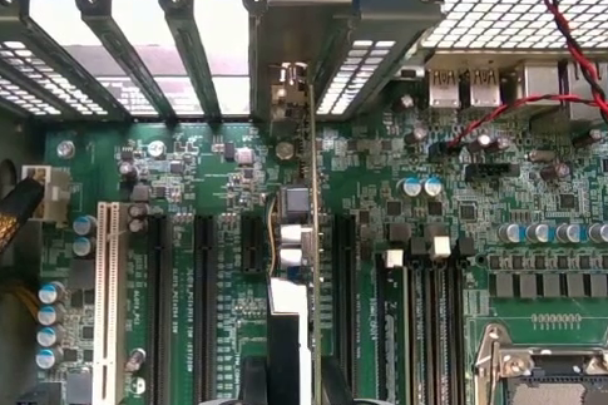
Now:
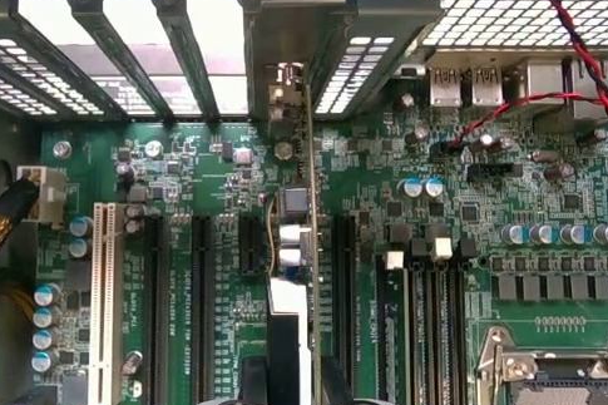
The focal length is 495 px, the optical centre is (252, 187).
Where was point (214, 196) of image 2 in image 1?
[217, 195]
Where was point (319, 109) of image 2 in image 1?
[319, 110]
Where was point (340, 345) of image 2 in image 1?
[340, 342]
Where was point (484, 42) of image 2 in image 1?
[482, 44]
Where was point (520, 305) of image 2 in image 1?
[517, 302]
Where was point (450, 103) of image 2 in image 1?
[449, 104]
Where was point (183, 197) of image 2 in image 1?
[186, 196]
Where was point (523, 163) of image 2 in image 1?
[520, 163]
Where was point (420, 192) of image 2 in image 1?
[419, 191]
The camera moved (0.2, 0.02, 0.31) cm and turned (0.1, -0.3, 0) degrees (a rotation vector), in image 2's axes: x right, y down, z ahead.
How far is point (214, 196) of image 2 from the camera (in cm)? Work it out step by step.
Same point in image 1: (217, 195)
Lens distortion: small
Corrected for the turn = (217, 195) rotated by (-0.1, 0.3, 0) degrees = (220, 196)
Shift in x = 220 - 214 = 6 px, too small to triangulate
Depth by eye ≈ 22.2 cm
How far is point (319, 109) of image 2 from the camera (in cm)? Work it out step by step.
Same point in image 1: (319, 110)
Lens distortion: small
Corrected for the turn = (319, 110) rotated by (-0.1, 0.3, 0) degrees = (322, 111)
Shift in x = 322 - 319 = 3 px, too small to triangulate
Depth by eye ≈ 20.5 cm
